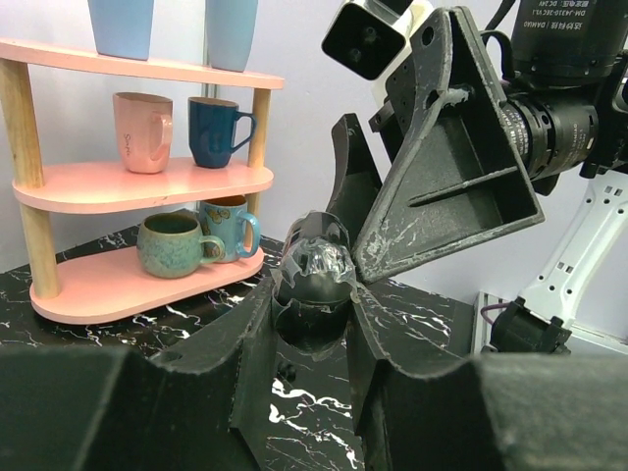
Q1. Pick the farther one: pixel (69, 153) or pixel (554, 39).
A: pixel (554, 39)
B: pixel (69, 153)
A1. B

Q2. How far from the camera would you say pixel (289, 184) is?
A: 48 cm
B: 25 cm
C: 92 cm
D: 13 cm
A2. C

Q3. Would pixel (238, 218) be farther from the viewpoint than pixel (105, 333)?
A: Yes
B: No
A3. A

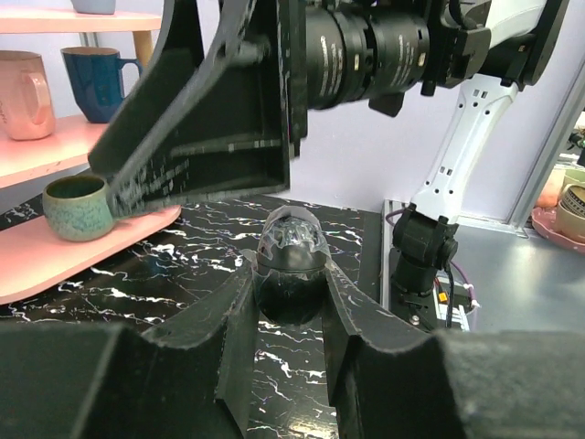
Q4. Pick the farther one: pixel (237, 182) or pixel (171, 230).
A: pixel (237, 182)
B: pixel (171, 230)
A4. B

Q5. How far from the camera would you say pixel (384, 162) is?
A: 125 cm
B: 191 cm
C: 291 cm
D: 82 cm
A5. D

Q6. Would pixel (551, 90) be farther from the viewpoint than pixel (166, 193)?
A: Yes
B: No
A6. A

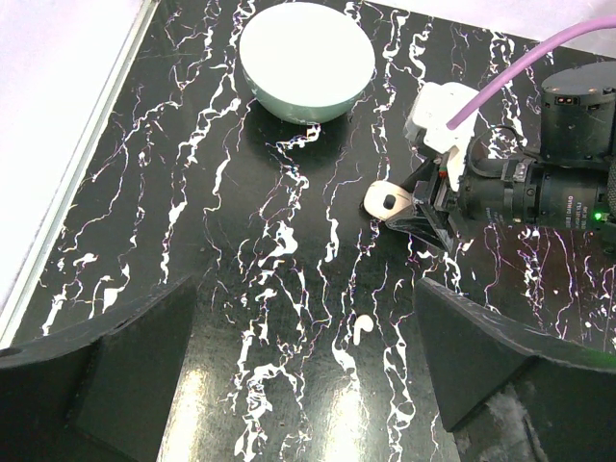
Q7. Pick the farther one: pixel (481, 443) or pixel (403, 217).
A: pixel (481, 443)
B: pixel (403, 217)
A7. B

Q8. How far from the camera would you say pixel (103, 183) is?
A: 112 cm
B: 68 cm
C: 42 cm
A8. C

Q9. Would pixel (469, 65) be farther from the viewpoint than pixel (59, 126)?
A: Yes
B: No
A9. A

